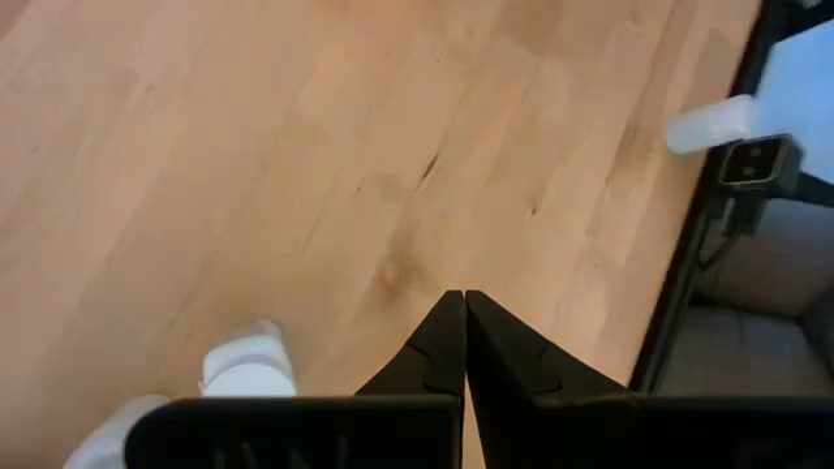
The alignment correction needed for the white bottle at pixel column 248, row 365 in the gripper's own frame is 8 centimeters left and 6 centimeters down.
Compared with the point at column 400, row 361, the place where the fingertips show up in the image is higher.
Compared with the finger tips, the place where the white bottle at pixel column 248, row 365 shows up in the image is lower.
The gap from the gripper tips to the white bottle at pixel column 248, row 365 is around 11 centimeters.
